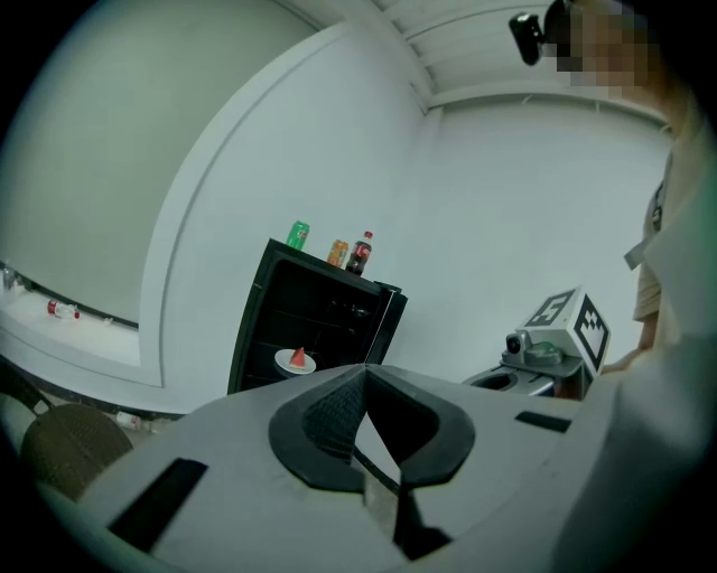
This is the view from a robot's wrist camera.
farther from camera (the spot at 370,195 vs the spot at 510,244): the spot at 370,195
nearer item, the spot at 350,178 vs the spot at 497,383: the spot at 497,383
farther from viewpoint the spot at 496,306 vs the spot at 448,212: the spot at 448,212
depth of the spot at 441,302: 0.770 m
